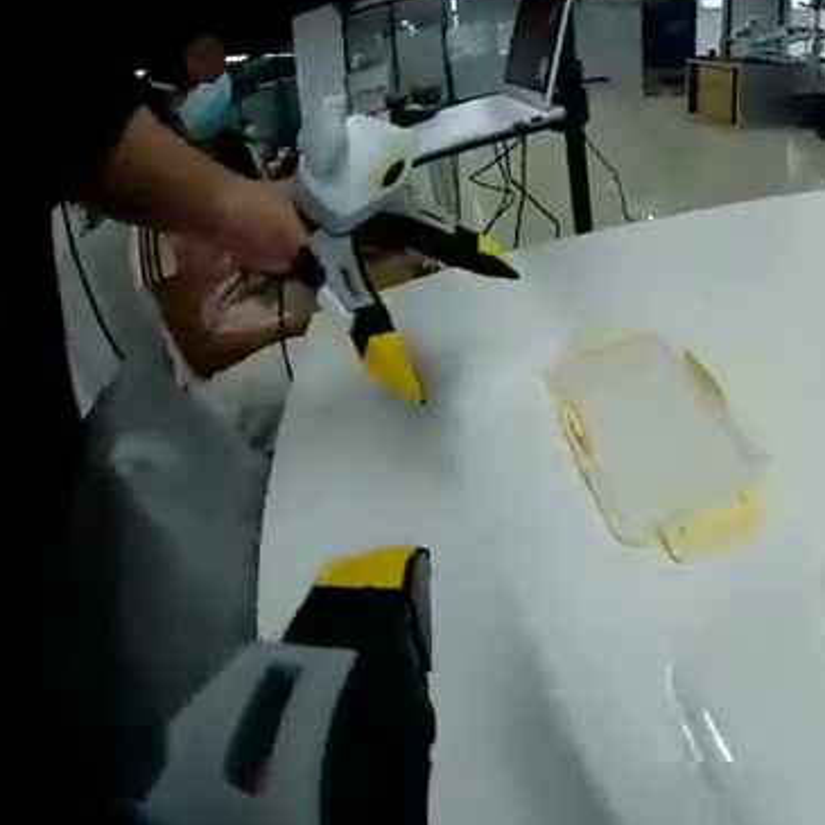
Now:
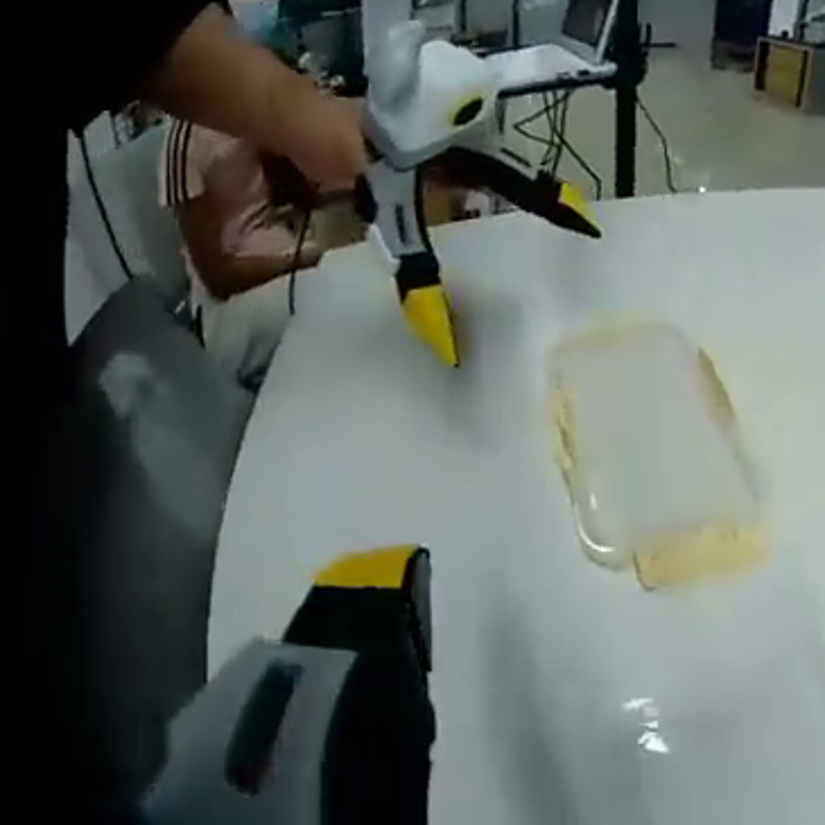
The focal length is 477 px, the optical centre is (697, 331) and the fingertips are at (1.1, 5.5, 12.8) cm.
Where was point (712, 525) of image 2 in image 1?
[723, 497]
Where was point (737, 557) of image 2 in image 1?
[749, 522]
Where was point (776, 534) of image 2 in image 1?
[778, 498]
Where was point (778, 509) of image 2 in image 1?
[777, 477]
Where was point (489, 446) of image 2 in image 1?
[508, 460]
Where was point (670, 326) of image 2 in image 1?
[655, 335]
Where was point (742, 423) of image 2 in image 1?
[733, 407]
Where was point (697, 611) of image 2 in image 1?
[721, 575]
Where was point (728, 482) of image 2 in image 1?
[728, 460]
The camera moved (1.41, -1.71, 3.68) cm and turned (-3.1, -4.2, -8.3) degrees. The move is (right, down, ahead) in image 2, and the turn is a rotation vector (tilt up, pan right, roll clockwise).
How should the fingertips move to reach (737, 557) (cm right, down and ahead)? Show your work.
Match in image 1: (749, 522)
Lens distortion: too large to triangulate
Estimated depth ≈ 22.8 cm
Right of the camera ≈ 2.1 cm
Down from the camera ≈ 11.8 cm
Offset = (right, down, depth) - fingertips = (2.1, 11.8, 22.8) - (1.1, 5.5, 12.8) = (1.0, 6.3, 10.0) cm
Is that point where the fingertips would close? no
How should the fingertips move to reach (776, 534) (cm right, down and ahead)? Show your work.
Match in image 1: (778, 498)
Lens distortion: too large to triangulate
Estimated depth ≈ 24.0 cm
Right of the camera ≈ 4.3 cm
Down from the camera ≈ 11.1 cm
Offset = (right, down, depth) - fingertips = (4.3, 11.1, 24.0) - (1.1, 5.5, 12.8) = (3.2, 5.6, 11.2) cm
Is that point where the fingertips would close? no
